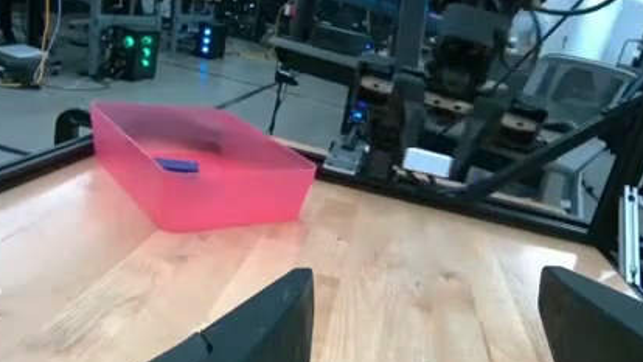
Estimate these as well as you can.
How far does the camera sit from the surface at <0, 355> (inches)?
13.1 in
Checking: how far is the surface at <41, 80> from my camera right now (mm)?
3986 mm
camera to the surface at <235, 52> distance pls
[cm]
519.1 cm
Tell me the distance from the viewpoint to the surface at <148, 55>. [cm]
455.1 cm
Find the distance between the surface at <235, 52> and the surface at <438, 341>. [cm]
506.1 cm
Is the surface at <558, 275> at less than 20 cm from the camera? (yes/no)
yes
